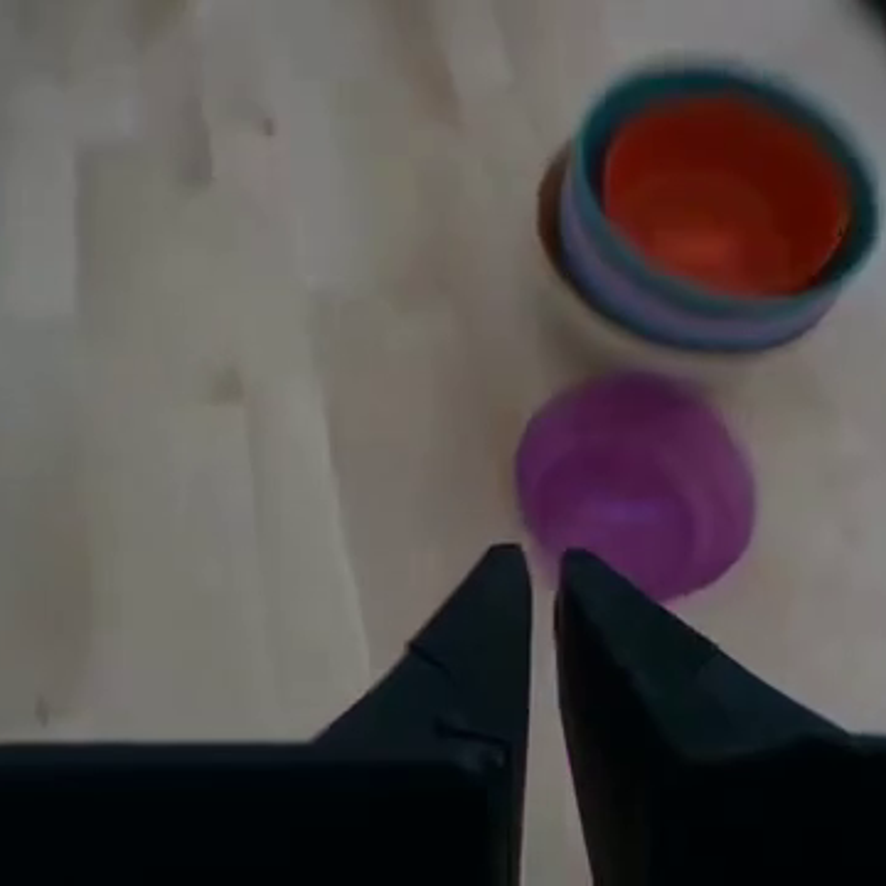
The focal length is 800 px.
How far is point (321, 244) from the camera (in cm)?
49.9
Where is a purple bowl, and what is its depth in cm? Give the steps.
Pixel: (631, 466)
Opposite edges: (520, 444), (752, 518)
Apparent span = √((752 − 520)² + (518 − 444)²) = 244 px
Real span ≈ 12.8 cm
Depth = focal length × real span / apparent span = 800 × 12.8 / 244 = 42.0 cm
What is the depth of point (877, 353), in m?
0.48
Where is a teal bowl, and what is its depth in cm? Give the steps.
Pixel: (658, 84)
Opposite edges: (586, 113), (858, 268)
Apparent span = √((858 − 586)² + (268 − 113)²) = 313 px
Real span ≈ 15.2 cm
Depth = focal length × real span / apparent span = 800 × 15.2 / 313 = 38.8 cm
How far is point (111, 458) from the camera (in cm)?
42.9
